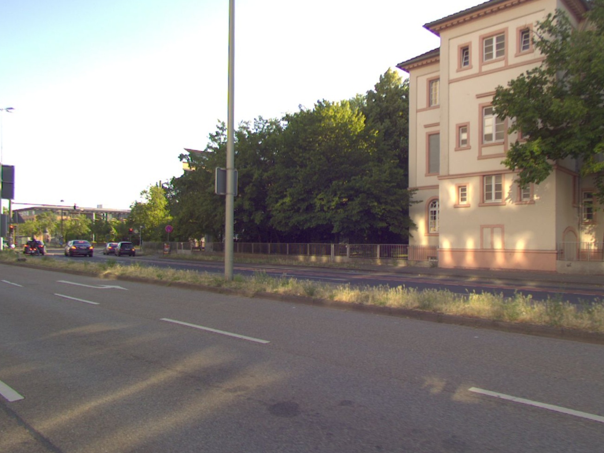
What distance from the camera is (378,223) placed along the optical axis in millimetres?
29700

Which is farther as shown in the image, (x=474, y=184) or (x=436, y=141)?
(x=436, y=141)

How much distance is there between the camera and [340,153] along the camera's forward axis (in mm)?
32097

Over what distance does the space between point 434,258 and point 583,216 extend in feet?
28.5

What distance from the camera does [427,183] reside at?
96.6 ft

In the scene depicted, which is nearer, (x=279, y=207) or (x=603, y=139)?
(x=603, y=139)

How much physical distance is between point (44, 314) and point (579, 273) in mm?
20009

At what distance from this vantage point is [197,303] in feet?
35.8

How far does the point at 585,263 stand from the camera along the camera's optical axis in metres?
19.6

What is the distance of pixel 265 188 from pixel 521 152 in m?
23.8

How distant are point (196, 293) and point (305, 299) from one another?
3.92 meters

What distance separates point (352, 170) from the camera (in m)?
29.8

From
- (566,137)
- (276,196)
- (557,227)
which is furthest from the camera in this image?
(276,196)

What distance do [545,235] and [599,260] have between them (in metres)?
4.14

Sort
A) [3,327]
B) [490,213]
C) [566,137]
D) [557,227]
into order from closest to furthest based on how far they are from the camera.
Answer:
[3,327]
[566,137]
[557,227]
[490,213]

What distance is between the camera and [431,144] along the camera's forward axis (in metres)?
29.5

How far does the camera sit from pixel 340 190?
28738 mm

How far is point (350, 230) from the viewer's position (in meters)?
29.9

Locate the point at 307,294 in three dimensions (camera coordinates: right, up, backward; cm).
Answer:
(13, -149, -1053)

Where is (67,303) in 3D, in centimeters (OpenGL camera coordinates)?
(-558, -178, -1133)

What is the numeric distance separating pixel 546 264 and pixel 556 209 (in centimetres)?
245

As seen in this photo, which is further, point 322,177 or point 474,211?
point 322,177

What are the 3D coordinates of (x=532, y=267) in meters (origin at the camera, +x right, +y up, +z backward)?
(10.68, -1.83, -21.12)
